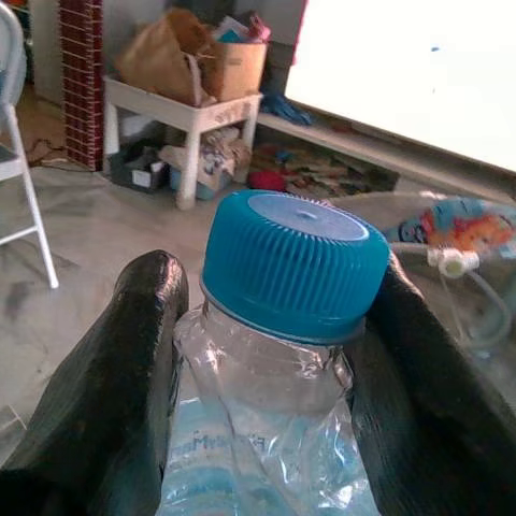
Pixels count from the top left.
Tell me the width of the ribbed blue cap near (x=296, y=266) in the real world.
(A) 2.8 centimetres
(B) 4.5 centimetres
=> (A) 2.8 centimetres
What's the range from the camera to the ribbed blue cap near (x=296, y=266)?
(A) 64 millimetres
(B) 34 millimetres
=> (A) 64 millimetres
